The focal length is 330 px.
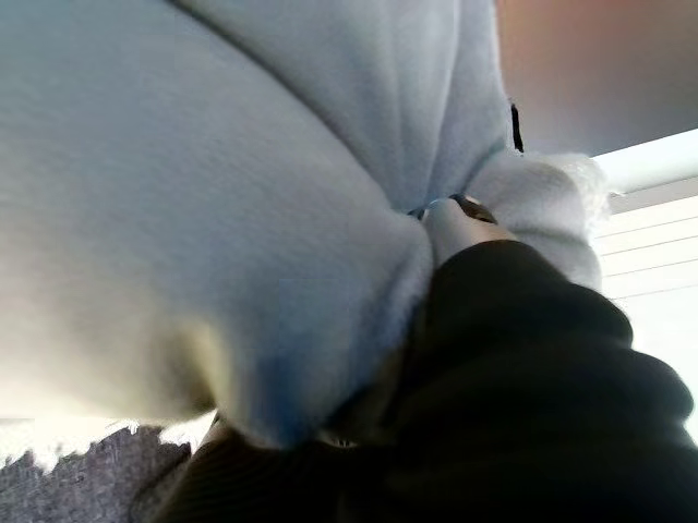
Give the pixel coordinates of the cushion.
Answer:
[197,196]

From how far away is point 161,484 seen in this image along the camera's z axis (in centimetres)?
37.8
